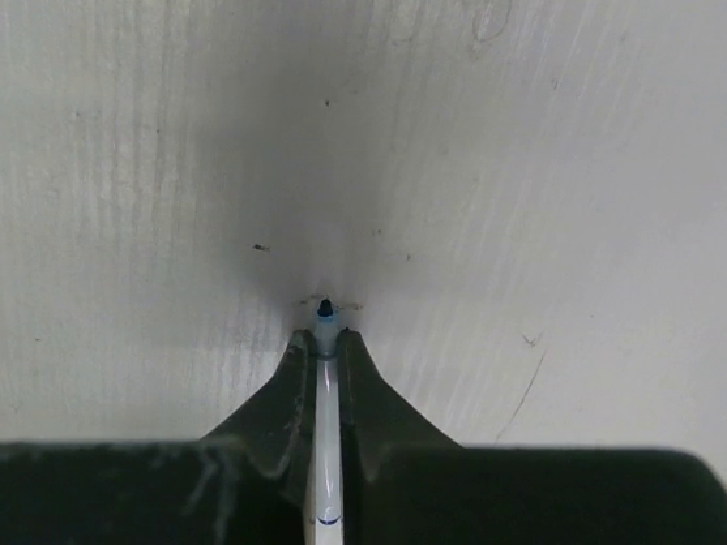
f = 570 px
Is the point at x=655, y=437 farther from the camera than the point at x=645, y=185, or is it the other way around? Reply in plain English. The point at x=655, y=437.
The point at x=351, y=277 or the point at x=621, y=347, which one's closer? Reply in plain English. The point at x=351, y=277 is in front.
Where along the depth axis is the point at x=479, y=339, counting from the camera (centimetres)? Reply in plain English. The camera is 16.2 cm from the point at x=479, y=339.
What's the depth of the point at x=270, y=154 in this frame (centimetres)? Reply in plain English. About 12.4 cm.
